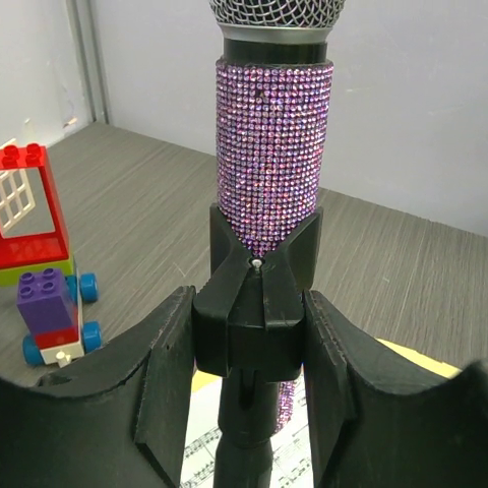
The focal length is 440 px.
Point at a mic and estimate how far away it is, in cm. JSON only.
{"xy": [275, 68], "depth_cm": 13.5}
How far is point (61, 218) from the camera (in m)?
0.386
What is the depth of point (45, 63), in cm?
64.2
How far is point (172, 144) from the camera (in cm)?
68.7
